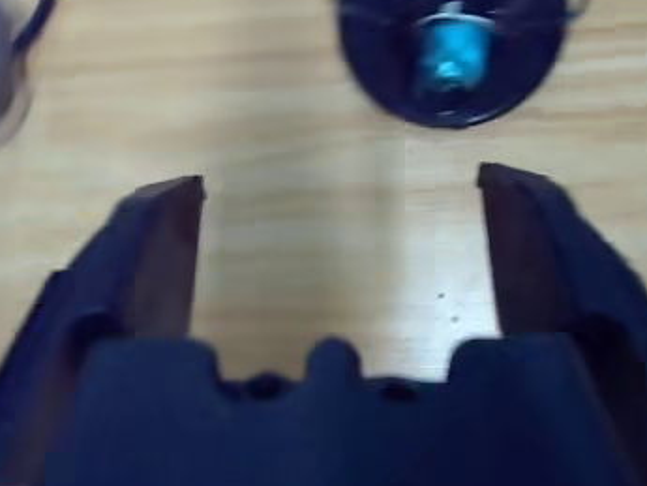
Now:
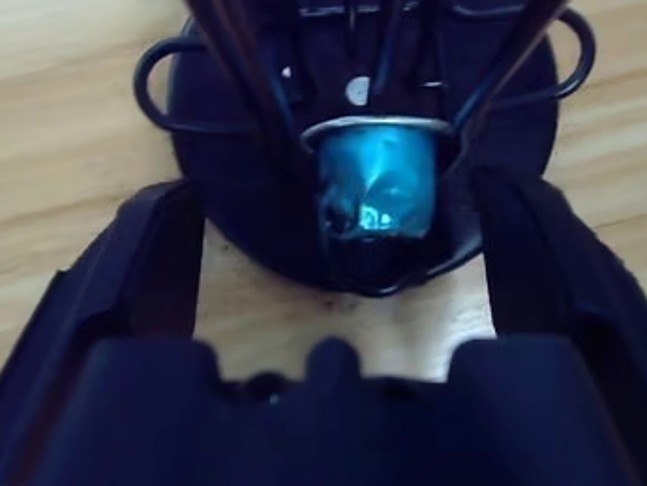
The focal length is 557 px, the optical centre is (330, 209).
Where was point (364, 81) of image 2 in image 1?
[458, 2]
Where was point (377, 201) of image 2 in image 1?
[451, 62]
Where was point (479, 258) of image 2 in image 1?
[501, 118]
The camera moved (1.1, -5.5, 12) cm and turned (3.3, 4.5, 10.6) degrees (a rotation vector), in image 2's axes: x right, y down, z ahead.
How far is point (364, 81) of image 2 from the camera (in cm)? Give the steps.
Match in image 1: (458, 2)
Lens distortion: small
Without the rotation = (458, 2) rotated by (-3.3, -4.5, -10.6) degrees = (375, 25)
Disparity in y = 25 - 81 = -56 px
Pixels from centre = 25 - 209 = -184 px
Depth = (focal length * move down - pixels from centre * move ahead) / disparity = (557 * (-5.5) - (-184) * 12) / (-56) = (-3063.5 - (-2208)) / (-56) = -855.5 / (-56) = 15.3 cm
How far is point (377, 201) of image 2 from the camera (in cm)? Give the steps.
Match in image 1: (451, 62)
Lens distortion: small
Without the rotation = (451, 62) rotated by (-3.3, -4.5, -10.6) degrees = (379, 82)
Disparity in y = 82 - 201 = -119 px
Pixels from centre = 82 - 209 = -127 px
Depth = (focal length * move down - pixels from centre * move ahead) / disparity = (557 * (-5.5) - (-127) * 12) / (-119) = (-3063.5 - (-1524)) / (-119) = -1539.5 / (-119) = 12.9 cm
